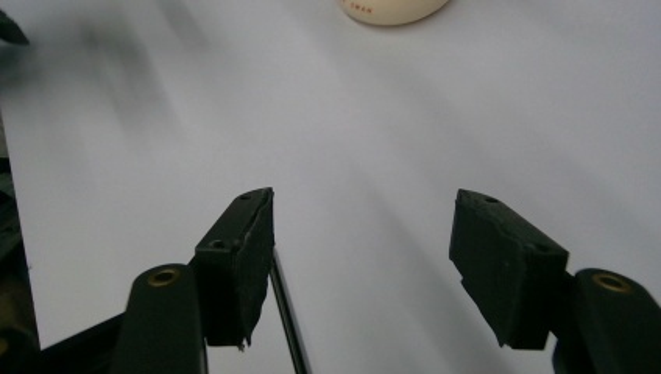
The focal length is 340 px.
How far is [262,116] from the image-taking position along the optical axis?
25.0 cm

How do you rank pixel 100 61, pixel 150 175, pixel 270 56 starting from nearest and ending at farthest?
1. pixel 150 175
2. pixel 270 56
3. pixel 100 61

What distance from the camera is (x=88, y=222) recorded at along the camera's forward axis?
24.3 centimetres

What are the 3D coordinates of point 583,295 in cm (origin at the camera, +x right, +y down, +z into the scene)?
(4.7, 2.0, 6.2)

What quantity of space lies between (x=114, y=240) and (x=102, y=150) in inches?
3.31

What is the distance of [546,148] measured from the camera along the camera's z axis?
196 millimetres

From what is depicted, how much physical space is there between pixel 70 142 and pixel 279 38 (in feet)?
0.640

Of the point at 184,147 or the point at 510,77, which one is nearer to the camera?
the point at 510,77

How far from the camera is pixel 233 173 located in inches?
9.23

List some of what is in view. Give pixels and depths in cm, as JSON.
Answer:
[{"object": "stick", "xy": [287, 317], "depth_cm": 18.6}]

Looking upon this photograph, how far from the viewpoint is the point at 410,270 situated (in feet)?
0.601

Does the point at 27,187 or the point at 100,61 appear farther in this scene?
the point at 100,61

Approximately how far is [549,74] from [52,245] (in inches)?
14.17

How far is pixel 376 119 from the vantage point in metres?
0.229

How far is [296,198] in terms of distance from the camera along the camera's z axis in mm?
216

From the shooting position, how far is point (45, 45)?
0.344 m

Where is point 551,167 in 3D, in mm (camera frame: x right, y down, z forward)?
(125, -11, 191)

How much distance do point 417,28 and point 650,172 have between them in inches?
6.76
